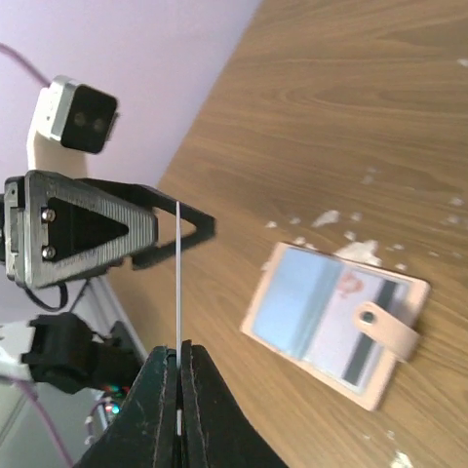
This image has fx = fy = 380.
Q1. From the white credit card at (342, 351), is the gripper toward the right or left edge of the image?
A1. left

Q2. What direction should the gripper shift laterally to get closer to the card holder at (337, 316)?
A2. right

